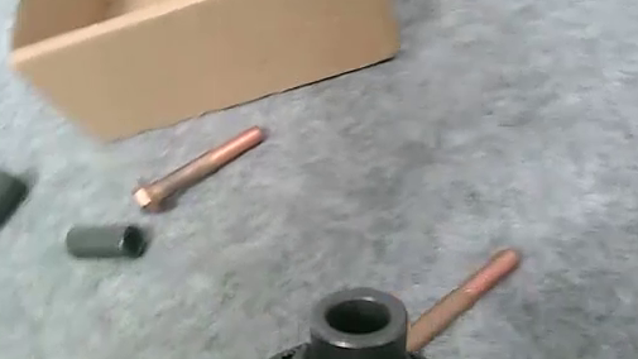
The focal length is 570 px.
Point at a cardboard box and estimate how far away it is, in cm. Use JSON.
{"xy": [134, 49], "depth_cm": 27.8}
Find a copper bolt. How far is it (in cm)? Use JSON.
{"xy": [150, 195], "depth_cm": 29.2}
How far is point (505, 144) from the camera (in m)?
0.268
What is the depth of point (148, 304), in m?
0.277
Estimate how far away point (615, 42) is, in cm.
27.8
